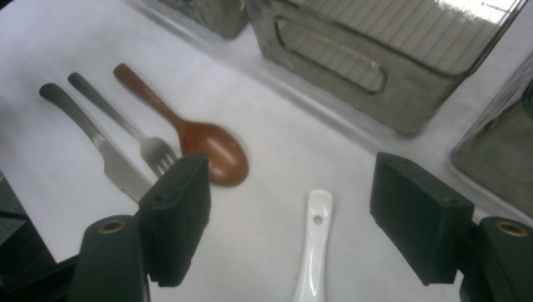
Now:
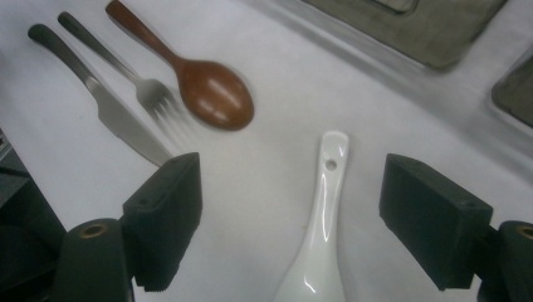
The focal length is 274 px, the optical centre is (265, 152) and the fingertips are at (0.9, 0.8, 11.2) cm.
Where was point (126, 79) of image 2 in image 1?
[131, 137]
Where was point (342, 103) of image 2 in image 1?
[326, 163]
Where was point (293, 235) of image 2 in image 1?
[285, 285]
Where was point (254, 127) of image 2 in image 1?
[249, 184]
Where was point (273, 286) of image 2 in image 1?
out of view
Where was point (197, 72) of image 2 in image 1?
[198, 132]
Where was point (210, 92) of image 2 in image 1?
[209, 151]
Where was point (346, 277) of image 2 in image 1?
out of view
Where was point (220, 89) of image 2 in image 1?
[218, 148]
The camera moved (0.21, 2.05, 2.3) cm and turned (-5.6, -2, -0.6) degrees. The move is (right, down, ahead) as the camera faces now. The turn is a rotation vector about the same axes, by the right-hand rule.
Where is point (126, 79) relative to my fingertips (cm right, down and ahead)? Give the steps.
Same point in image 1: (131, 137)
Lens distortion: small
Without the rotation = (131, 137) rotated by (5.6, 2, 0.6) degrees = (142, 109)
Parallax in y = 109 - 79 = 30 px
Pixels from centre = 109 - 152 = -43 px
Depth = (focal length × move down - pixels from centre × move ahead) / parallax = (274 × 2.05 - (-43) × 2.3) / 30 = (561.7 - (-98.9)) / 30 = 660.6 / 30 = 22.0 cm
Right of the camera ≈ -11.3 cm
Down from the camera ≈ -5.8 cm
From the fingertips = (right, down, depth) - fingertips = (-11.3, -5.8, 22.0) - (0.9, 0.8, 11.2) = (-12.2, -6.6, 10.8) cm
Between the fingers? no
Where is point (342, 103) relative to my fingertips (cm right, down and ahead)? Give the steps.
Same point in image 1: (326, 163)
Lens distortion: small
Without the rotation = (326, 163) rotated by (5.6, 2, 0.6) degrees = (336, 137)
Parallax in y = 137 - 103 = 34 px
Pixels from centre = 137 - 152 = -15 px
Depth = (focal length × move down - pixels from centre × move ahead) / parallax = (274 × 2.05 - (-15) × 2.3) / 34 = (561.7 - (-34.5)) / 34 = 596.2 / 34 = 17.5 cm
Right of the camera = (x - centre x) × depth / focal length = (342 - 265) × 17.5 / 274 = 4.9 cm
Down from the camera = (y - centre y) × depth / focal length = (103 - 152) × 17.5 / 274 = -3.1 cm
From the fingertips = (right, down, depth) - fingertips = (4.9, -3.1, 17.5) - (0.9, 0.8, 11.2) = (4.0, -3.9, 6.3) cm
Between the fingers? no
